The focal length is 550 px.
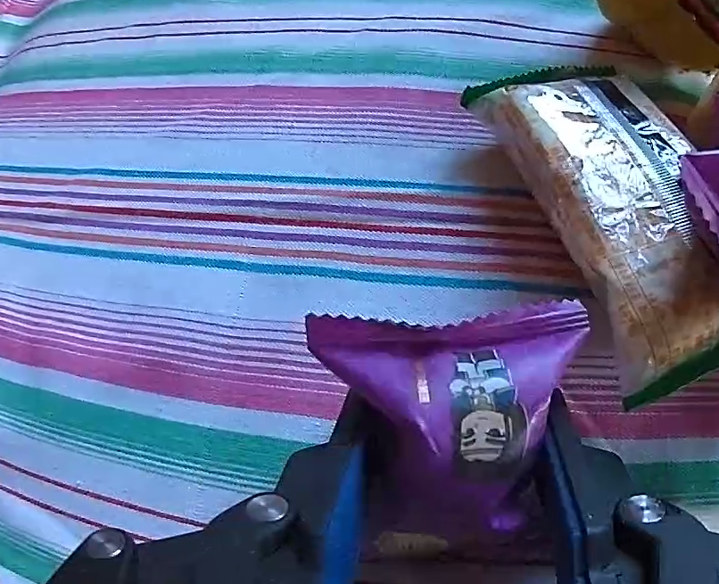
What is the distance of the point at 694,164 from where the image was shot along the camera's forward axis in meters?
0.083

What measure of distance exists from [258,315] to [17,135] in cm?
14.4

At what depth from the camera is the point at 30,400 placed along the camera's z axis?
0.144m

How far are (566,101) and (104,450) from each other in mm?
161

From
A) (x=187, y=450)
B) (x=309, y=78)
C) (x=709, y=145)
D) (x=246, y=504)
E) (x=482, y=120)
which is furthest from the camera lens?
(x=309, y=78)

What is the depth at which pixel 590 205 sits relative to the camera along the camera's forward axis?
0.121 meters

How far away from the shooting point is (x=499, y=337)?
10.6 centimetres

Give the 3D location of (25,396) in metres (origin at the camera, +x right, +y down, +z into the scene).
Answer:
(-0.104, 0.033, 0.145)

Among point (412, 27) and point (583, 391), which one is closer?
point (583, 391)

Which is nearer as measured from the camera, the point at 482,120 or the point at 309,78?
the point at 482,120

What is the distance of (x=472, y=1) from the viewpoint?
0.621 ft

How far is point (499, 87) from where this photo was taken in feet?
0.485

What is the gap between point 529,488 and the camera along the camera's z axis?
97 mm

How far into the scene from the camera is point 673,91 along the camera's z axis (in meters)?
0.162

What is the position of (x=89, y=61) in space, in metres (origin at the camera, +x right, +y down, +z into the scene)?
(-0.122, -0.096, 0.204)

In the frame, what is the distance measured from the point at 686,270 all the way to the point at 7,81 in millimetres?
283

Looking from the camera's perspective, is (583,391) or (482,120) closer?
(583,391)

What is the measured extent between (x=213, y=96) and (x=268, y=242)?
0.067 m

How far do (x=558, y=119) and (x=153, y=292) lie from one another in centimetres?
12.4

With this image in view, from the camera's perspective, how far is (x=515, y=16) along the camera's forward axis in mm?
184

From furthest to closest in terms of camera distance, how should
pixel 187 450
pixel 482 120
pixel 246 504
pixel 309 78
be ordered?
pixel 309 78 → pixel 482 120 → pixel 187 450 → pixel 246 504

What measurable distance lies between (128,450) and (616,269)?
0.432ft

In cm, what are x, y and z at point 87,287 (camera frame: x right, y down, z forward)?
(-8.6, 0.0, 15.8)
